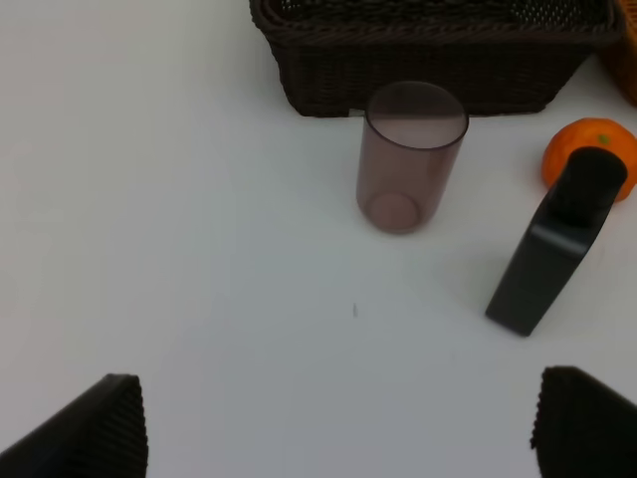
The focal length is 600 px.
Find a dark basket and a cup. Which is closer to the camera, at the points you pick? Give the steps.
Dark basket: pixel (505, 55), depth ≈ 46.4 cm
Cup: pixel (416, 123), depth ≈ 40.7 cm
Comparison: 40.7 < 46.4
Answer: cup
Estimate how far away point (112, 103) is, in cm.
52.5
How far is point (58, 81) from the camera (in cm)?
53.5
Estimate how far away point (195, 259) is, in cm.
43.5
